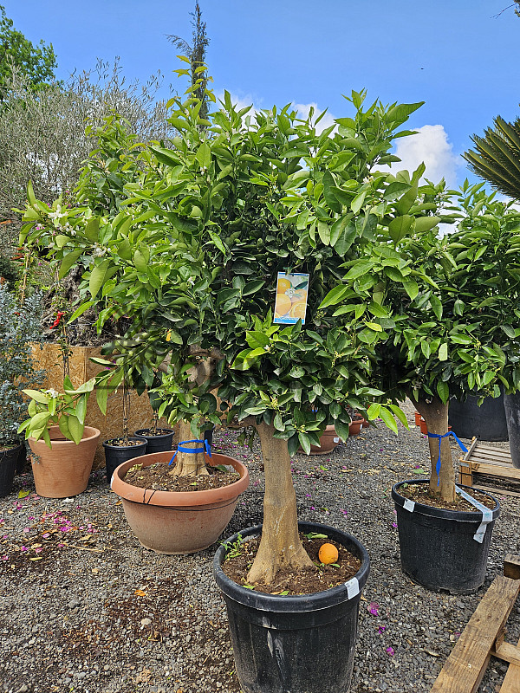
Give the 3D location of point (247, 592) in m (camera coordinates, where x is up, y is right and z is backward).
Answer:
(-0.87, -0.04, -1.60)

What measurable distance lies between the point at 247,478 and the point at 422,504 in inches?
42.3

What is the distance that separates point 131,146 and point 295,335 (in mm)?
1625

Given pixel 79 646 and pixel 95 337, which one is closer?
pixel 79 646

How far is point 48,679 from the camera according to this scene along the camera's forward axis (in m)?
1.83

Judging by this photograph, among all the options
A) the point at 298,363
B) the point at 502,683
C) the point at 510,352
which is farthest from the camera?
the point at 510,352

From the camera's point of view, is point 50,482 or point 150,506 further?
point 50,482

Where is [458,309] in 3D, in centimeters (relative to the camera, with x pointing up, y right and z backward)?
(17, 90, -206)

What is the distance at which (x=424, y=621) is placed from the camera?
223 centimetres

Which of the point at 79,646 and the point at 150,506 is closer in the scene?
the point at 79,646

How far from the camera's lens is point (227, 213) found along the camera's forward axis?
1561mm

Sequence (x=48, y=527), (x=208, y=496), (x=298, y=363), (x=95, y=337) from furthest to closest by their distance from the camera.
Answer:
(x=95, y=337) → (x=48, y=527) → (x=208, y=496) → (x=298, y=363)

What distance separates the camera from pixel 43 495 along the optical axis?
3.71 m

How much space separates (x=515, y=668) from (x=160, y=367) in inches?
83.2

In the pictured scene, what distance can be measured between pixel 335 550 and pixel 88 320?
376 cm

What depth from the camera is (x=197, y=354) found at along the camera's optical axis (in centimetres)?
177

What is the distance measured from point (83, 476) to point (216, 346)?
2.70 m

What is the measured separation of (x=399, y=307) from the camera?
6.33 feet

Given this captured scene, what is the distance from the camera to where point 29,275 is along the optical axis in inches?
188

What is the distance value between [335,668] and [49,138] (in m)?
9.76

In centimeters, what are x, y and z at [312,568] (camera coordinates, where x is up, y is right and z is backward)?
(-94, 22, -191)

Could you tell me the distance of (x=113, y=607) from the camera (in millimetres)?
2299

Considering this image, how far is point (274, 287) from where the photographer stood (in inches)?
64.9
